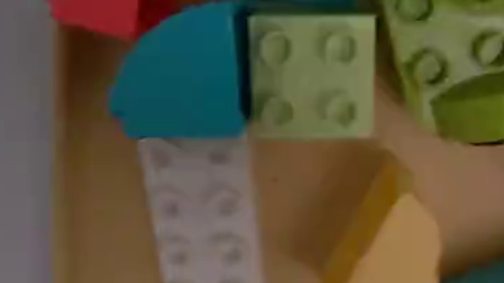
The physical width of the rounded blue block located at (187, 80) comes out to 1.2 in.
As the crow flies, the light green brick located at (313, 77) to the rounded blue block located at (187, 80) is 1.3 in.
Between the white brick located at (205, 225) and the pale yellow block located at (382, 271), the one lying at greater depth is the white brick.
Along the camera's viewing axis, the light green brick located at (313, 77) is 5.5 in out.
